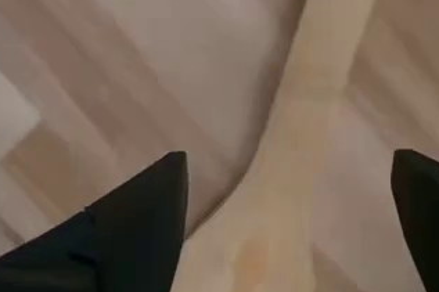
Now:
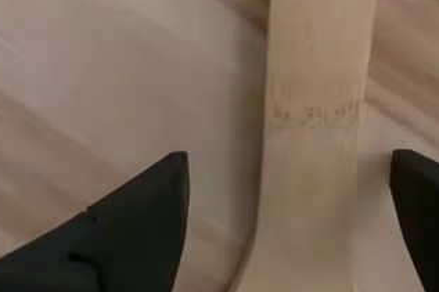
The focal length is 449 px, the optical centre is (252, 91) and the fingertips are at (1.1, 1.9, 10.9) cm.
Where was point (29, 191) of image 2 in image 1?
[116, 101]
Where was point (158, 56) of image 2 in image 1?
[222, 33]
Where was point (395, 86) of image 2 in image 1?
[365, 91]
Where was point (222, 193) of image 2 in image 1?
[236, 127]
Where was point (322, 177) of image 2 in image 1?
[308, 136]
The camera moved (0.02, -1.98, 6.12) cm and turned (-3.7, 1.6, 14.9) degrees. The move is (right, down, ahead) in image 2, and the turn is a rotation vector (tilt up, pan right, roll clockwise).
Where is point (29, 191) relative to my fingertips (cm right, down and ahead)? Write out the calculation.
Same point in image 1: (116, 101)
Lens distortion: small
Without the rotation = (116, 101) rotated by (3.7, -1.6, -14.9) degrees = (106, 109)
Parallax in y = 109 - 191 = -82 px
Pixels from centre = 109 - 91 = 18 px
Depth = (focal length · move down - pixels from centre · move ahead) / parallax = (449 · (-1.98) - 18 · 6.12) / (-82) = (-889.02 - 110.16) / (-82) = -999.18 / (-82) = 12.2 cm
Right of the camera = (x - centre x) · depth / focal length = (29 - 252) · 12.2 / 449 = -6.1 cm
Down from the camera = (y - centre y) · depth / focal length = (191 - 91) · 12.2 / 449 = 2.7 cm
Offset = (right, down, depth) - fingertips = (-6.1, 2.7, 12.2) - (1.1, 1.9, 10.9) = (-7.2, 0.8, 1.3) cm
Would the fingertips close on that exact spot? no
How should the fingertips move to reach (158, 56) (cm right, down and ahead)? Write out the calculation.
Same point in image 1: (222, 33)
Lens distortion: small
Without the rotation = (222, 33) rotated by (3.7, -1.6, -14.9) degrees = (191, 15)
Parallax in y = 15 - 56 = -41 px
Pixels from centre = 15 - 91 = -76 px
Depth = (focal length · move down - pixels from centre · move ahead) / parallax = (449 · (-1.98) - (-76) · 6.12) / (-41) = (-889.02 - (-465.12)) / (-41) = -423.9 / (-41) = 10.3 cm
Right of the camera = (x - centre x) · depth / focal length = (158 - 252) · 10.3 / 449 = -2.2 cm
Down from the camera = (y - centre y) · depth / focal length = (56 - 91) · 10.3 / 449 = -0.8 cm
Offset = (right, down, depth) - fingertips = (-2.2, -0.8, 10.3) - (1.1, 1.9, 10.9) = (-3.3, -2.7, -0.6) cm
Would the fingertips close on that exact spot? no
